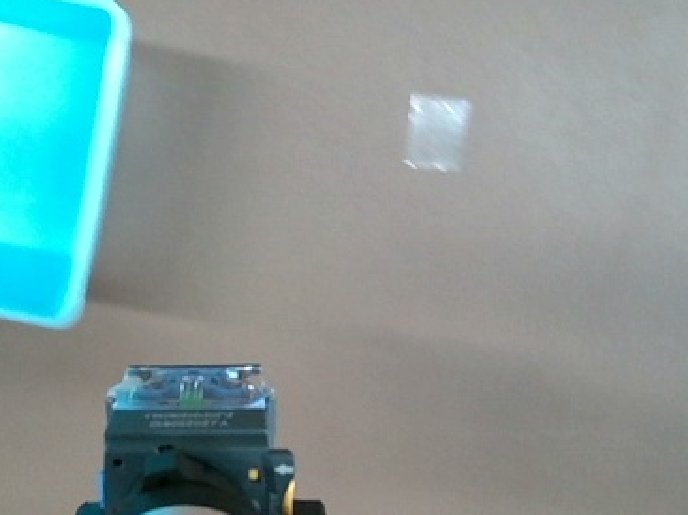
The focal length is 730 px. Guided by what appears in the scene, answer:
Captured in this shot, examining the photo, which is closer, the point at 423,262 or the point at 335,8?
the point at 335,8

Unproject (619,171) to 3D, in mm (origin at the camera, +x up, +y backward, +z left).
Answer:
(37, -335, -118)

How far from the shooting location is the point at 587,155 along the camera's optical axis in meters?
0.331

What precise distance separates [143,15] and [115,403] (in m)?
0.189

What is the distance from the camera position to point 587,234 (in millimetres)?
338

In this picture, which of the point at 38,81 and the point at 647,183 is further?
the point at 647,183

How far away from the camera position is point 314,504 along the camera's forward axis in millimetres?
156

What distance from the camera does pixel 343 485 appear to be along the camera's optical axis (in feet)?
1.120

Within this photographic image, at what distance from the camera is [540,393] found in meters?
0.349

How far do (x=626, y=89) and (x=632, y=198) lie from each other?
47 millimetres

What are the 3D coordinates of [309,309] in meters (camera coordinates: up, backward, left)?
(-0.023, -0.322, 0.016)

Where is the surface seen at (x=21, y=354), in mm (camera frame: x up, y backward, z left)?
(-42, -302, 141)

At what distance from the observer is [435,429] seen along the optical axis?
34.4 cm

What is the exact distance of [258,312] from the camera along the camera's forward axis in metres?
0.318

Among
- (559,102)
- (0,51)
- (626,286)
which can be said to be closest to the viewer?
(0,51)

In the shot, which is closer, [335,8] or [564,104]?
[335,8]

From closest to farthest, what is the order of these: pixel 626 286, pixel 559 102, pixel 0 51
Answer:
pixel 0 51
pixel 559 102
pixel 626 286

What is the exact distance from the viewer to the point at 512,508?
35.9 cm

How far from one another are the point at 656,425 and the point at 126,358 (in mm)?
250

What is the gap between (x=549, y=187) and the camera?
33.1cm

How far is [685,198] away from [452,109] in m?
0.114

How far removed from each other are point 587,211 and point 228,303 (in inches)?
6.41
